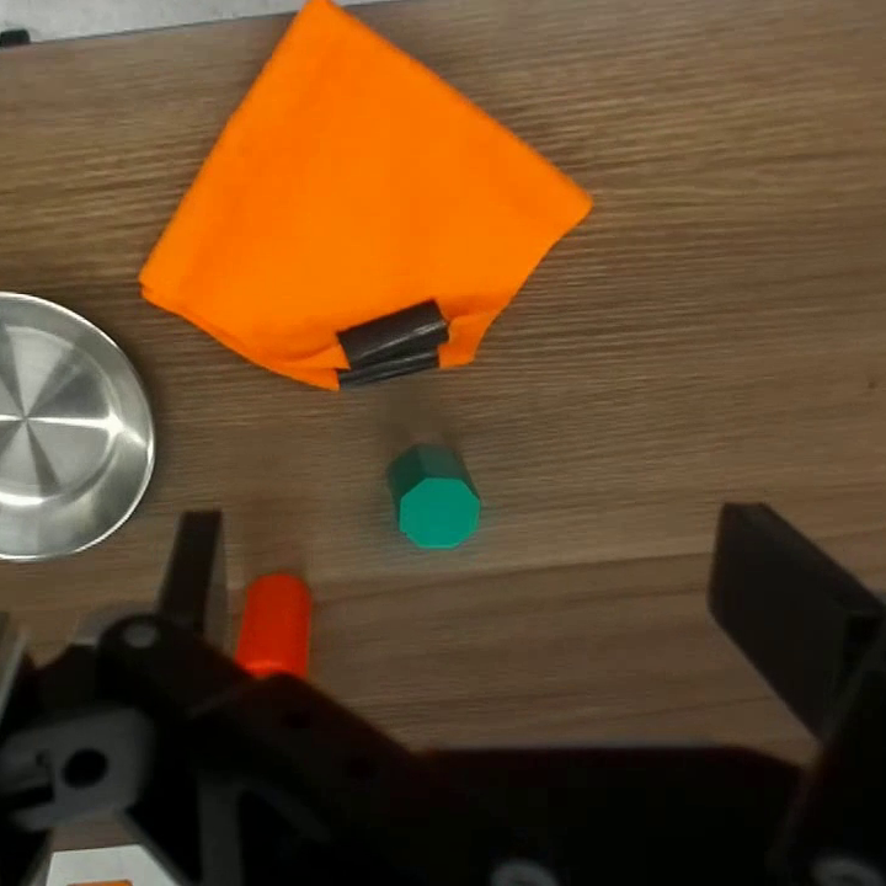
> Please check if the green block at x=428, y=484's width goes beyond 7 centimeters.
Nope.
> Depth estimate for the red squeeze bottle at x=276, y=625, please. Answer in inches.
About 17.1 inches.
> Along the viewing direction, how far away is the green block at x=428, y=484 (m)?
About 0.434 meters.
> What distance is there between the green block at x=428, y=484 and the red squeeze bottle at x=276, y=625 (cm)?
About 10.0 centimeters.
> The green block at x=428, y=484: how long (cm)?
About 5.4 centimeters.
